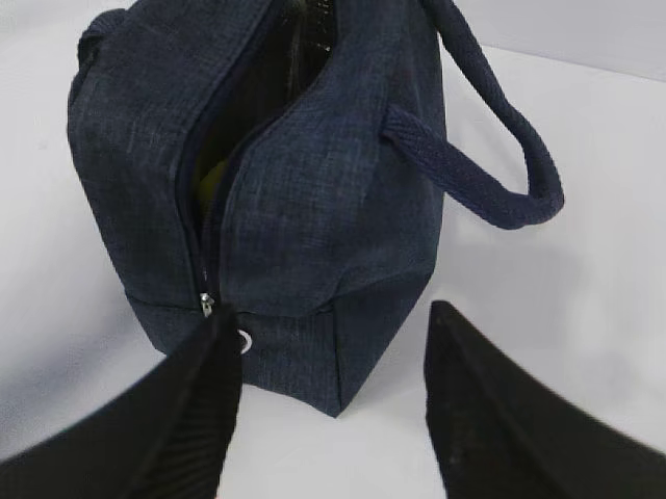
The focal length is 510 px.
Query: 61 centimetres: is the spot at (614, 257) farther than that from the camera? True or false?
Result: False
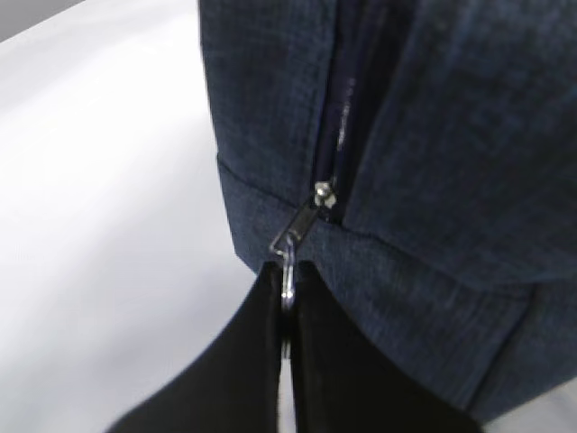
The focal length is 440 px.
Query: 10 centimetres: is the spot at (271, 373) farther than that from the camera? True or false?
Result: False
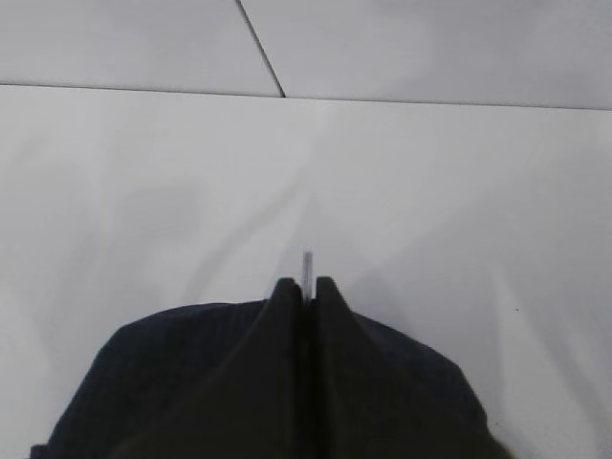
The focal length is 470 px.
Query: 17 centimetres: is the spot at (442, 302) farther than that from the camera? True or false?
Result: True
